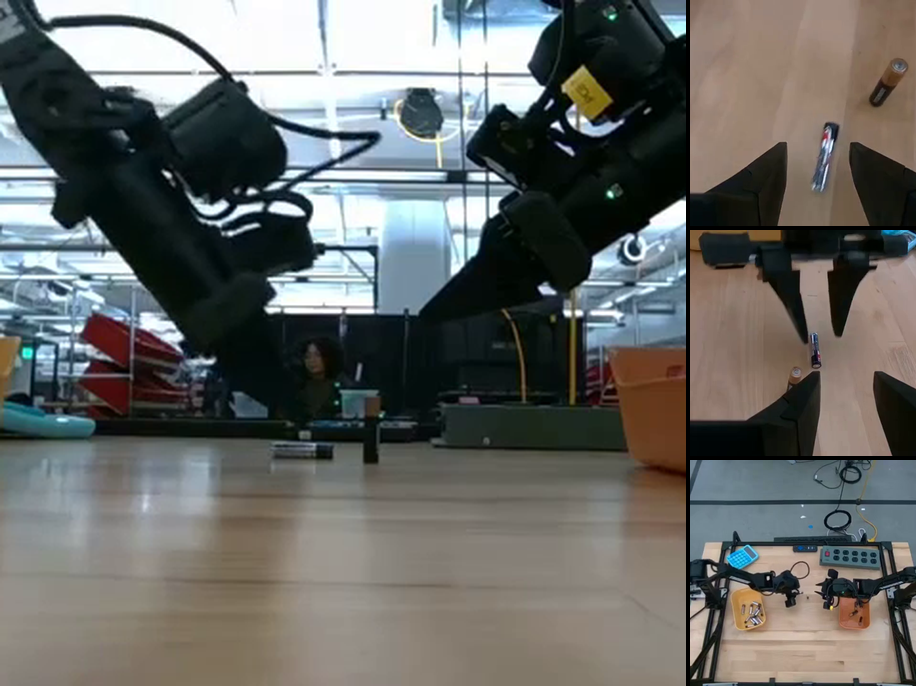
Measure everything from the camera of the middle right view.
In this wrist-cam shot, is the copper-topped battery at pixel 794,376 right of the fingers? no
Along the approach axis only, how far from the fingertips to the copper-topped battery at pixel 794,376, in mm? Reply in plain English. Still 48 mm.
